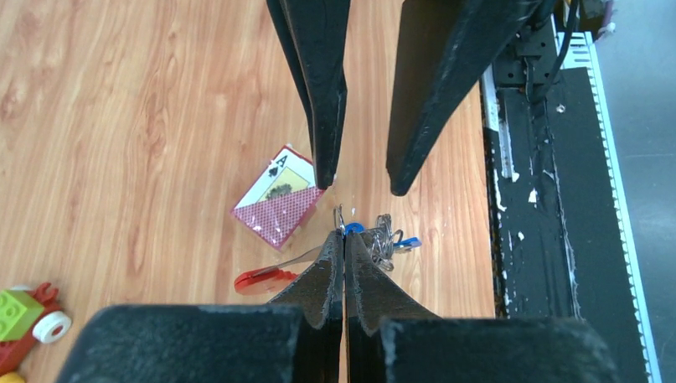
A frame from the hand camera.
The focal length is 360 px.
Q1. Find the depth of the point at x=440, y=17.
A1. 0.103 meters.

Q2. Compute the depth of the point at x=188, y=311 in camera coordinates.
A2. 0.035 meters.

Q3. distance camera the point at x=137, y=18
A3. 0.467 meters.

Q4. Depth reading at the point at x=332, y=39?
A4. 0.094 meters.

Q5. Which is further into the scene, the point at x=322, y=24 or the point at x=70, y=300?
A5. The point at x=70, y=300.

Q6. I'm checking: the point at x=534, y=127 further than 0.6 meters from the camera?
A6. Nope.

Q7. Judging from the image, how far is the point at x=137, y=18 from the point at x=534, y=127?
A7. 0.498 meters.

